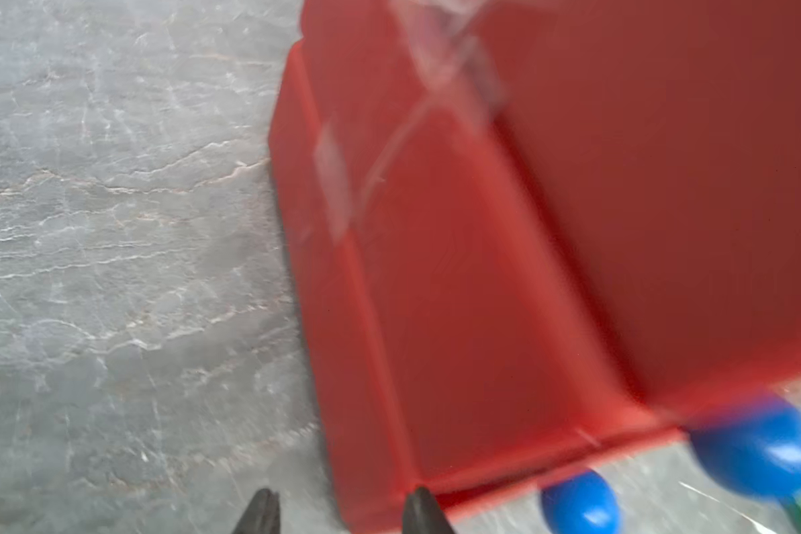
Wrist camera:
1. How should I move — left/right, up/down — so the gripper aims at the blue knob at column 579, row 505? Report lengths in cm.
9.6 cm right and 7.9 cm down
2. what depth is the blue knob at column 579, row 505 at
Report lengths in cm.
18.0 cm
